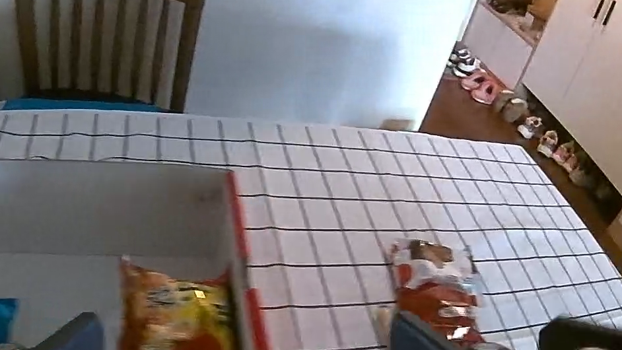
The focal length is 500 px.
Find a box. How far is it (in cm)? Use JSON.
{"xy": [41, 232], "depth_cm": 39.7}
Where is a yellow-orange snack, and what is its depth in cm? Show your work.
Location: (177, 337)
Endpoints: (122, 328), (233, 330)
Size in the image = sqrt((233 - 122)^2 + (330 - 328)^2) = 111 px
Real size: about 7.0 cm
Depth = focal length * real size / size in the image = 500 * 7.0 / 111 = 31.5 cm
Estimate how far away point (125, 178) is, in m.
0.377
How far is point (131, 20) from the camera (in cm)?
104.9
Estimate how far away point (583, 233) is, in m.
0.587
